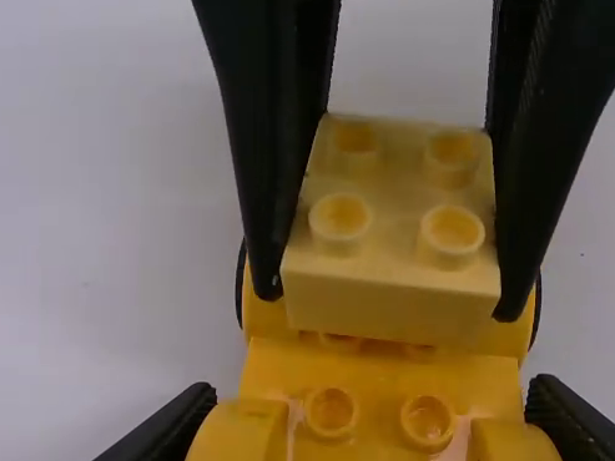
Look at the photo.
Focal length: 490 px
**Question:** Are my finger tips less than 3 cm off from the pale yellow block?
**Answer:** no

